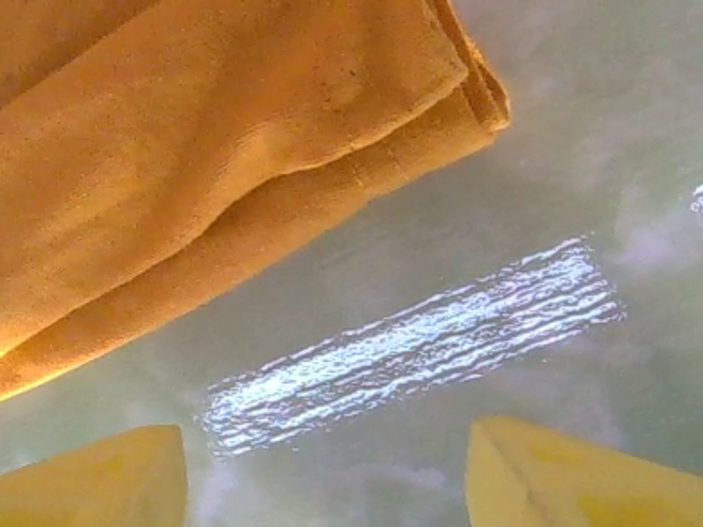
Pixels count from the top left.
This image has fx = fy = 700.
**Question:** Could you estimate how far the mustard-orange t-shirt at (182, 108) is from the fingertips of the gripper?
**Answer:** 6.6 centimetres, roughly.

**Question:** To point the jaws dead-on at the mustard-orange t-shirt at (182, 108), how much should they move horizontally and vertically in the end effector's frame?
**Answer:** Go 2.6 centimetres left and 3.0 centimetres up.

